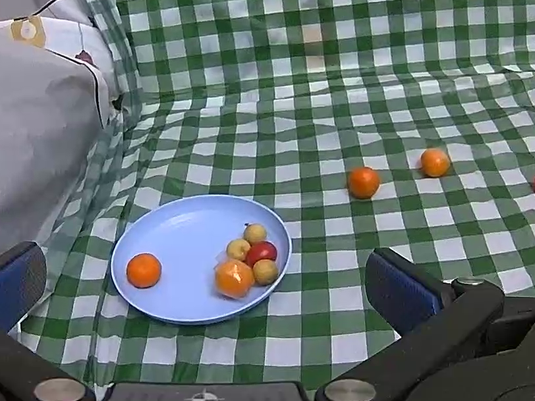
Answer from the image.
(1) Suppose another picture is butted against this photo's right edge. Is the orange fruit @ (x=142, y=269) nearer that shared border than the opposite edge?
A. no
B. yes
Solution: A.
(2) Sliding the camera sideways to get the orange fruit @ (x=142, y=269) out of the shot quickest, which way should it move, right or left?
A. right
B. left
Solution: A.
